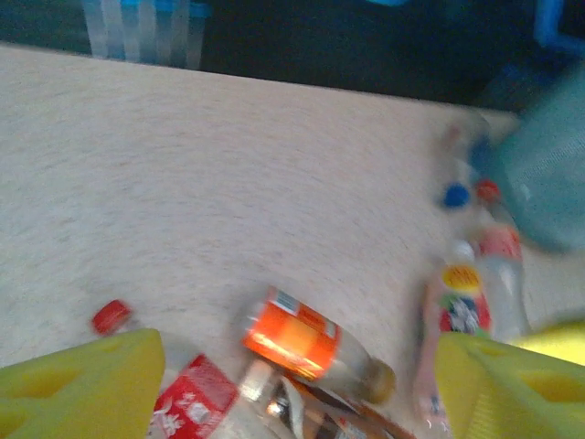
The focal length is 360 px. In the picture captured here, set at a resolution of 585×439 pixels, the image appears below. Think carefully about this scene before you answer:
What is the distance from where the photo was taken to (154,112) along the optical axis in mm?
430

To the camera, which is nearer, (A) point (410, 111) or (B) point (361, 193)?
(B) point (361, 193)

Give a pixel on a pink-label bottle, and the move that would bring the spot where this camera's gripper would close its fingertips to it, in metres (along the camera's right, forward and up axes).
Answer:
(457, 320), offset (0.168, 0.270, -0.070)

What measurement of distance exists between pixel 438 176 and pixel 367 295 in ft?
0.791

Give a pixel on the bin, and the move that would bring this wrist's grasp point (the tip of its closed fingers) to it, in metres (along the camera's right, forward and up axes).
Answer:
(553, 169), offset (0.331, 0.355, 0.097)

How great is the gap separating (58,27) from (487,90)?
0.639 metres

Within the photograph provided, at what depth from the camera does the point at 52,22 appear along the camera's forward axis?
15.50 inches

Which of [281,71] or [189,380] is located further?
[281,71]

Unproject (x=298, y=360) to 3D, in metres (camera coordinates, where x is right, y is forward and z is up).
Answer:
(0.005, 0.303, -0.121)

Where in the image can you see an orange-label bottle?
(292,333)

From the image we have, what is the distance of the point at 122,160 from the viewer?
1.277 feet

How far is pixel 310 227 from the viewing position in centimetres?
42.7

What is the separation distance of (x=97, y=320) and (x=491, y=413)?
0.288 m

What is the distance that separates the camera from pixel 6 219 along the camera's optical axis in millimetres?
327

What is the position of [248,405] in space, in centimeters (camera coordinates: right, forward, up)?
(-4.0, 32.2, -17.0)

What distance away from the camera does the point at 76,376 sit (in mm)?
70

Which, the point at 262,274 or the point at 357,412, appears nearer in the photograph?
the point at 357,412

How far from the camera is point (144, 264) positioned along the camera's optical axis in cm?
34.8

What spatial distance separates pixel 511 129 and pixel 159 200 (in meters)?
0.506

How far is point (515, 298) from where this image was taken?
41.3 cm
